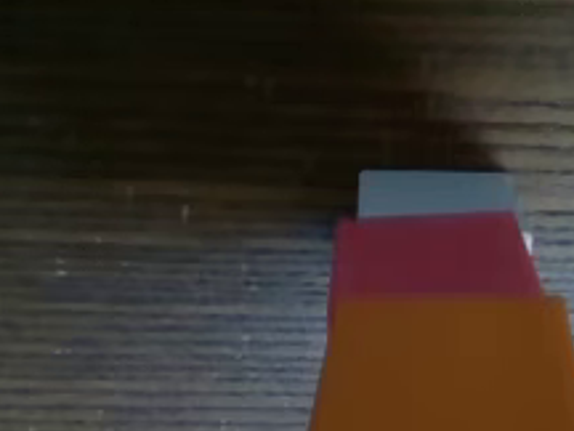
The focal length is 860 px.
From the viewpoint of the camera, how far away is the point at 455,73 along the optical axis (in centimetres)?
13.9

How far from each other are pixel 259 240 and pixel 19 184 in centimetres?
4.0

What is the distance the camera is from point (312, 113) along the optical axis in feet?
0.472

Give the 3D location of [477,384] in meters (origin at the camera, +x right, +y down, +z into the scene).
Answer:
(0.019, 0.016, 0.082)

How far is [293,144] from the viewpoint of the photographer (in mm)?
146

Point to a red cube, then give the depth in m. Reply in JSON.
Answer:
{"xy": [437, 256], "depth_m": 0.112}

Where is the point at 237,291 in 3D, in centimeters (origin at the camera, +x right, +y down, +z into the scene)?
(-0.8, 1.4, 15.7)

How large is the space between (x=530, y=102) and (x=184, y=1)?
0.057m

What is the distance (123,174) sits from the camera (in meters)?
0.151

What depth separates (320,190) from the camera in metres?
0.149

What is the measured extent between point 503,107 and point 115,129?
0.064 metres

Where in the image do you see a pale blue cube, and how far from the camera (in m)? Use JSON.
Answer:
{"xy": [434, 192], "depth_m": 0.142}

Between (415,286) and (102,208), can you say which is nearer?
(415,286)

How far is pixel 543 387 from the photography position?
0.262 feet

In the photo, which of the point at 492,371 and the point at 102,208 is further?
the point at 102,208

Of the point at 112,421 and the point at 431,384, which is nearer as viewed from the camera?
the point at 431,384

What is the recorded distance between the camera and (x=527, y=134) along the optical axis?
0.141 m

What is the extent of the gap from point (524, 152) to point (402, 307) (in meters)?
0.059

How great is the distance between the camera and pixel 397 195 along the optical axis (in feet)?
0.466
